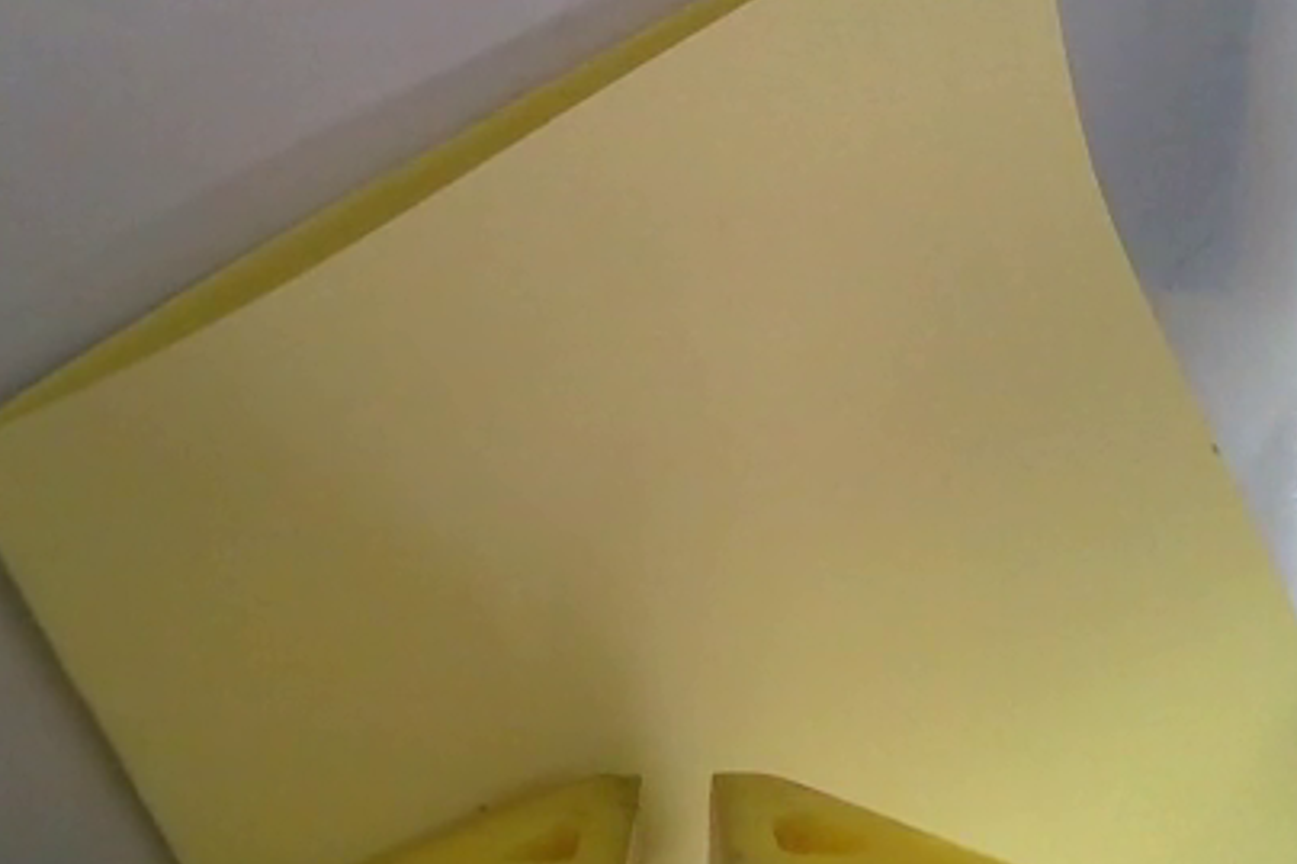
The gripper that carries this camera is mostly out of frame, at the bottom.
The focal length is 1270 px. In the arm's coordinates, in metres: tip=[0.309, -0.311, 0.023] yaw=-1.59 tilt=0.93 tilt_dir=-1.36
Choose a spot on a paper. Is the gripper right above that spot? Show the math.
Paper: at (749, 432)
Going straight down, the gripper lands at: (638, 821)
Offset right in the image ≈ 0.015 m
Offset up in the image ≈ 0.027 m
Image right, in the arm's axes = (cos(yaw), sin(yaw)) = (cos(-1.59), sin(-1.59)) = (-0.019, -1.000)
Image up, in the arm's axes = (-sin(yaw), cos(yaw)) = (1.000, -0.019)
Move = offset right × image right + offset up × image up = 0.015 × (-0.019, -1.000) + 0.027 × (1.000, -0.019) = (0.027, -0.016) m
Target = tip + move = (0.309, -0.311) + (0.027, -0.016) = (0.336, -0.327) m
Length of the move = √(0.027² + (-0.016)²) = 0.031 m
Lined up (within 0.02 m)? 0.031 ≥ 0.02, so no
